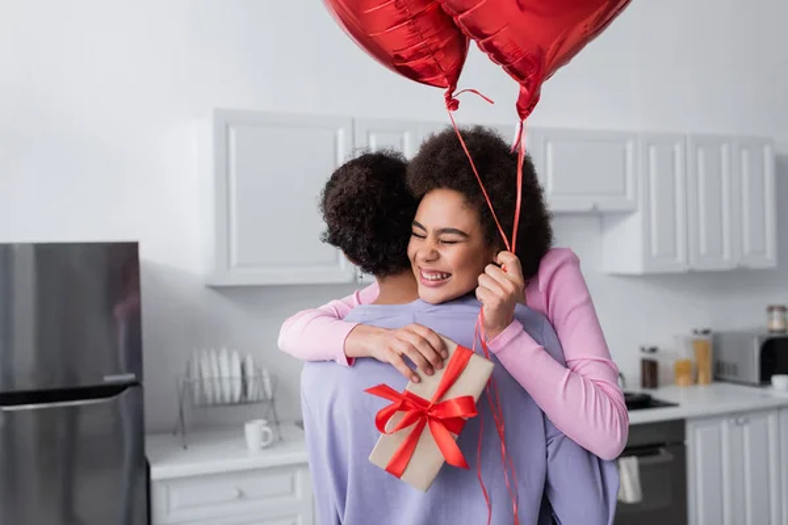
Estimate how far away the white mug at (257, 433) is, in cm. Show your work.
Opposite edges: (258, 419), (258, 450)
Physical span ~ 11.1 cm
Apparent span = 450 - 419 = 31 px
Focal length ~ 790 px
Distance from the camera = focal length * physical span / apparent span = 790 * 11.1 / 31 = 282.9 cm
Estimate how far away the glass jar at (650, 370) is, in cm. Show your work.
Opposite edges: (649, 345), (649, 389)
Physical span ~ 21.7 cm
Apparent span = 389 - 345 = 44 px
Distance from the camera = focal length * physical span / apparent span = 790 * 21.7 / 44 = 389.6 cm
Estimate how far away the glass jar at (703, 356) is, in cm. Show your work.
Opposite edges: (701, 328), (704, 384)
Physical span ~ 28.5 cm
Apparent span = sqrt((704 - 701)**2 + (384 - 328)**2) = 56 px
Distance from the camera = focal length * physical span / apparent span = 790 * 28.5 / 56 = 402.1 cm
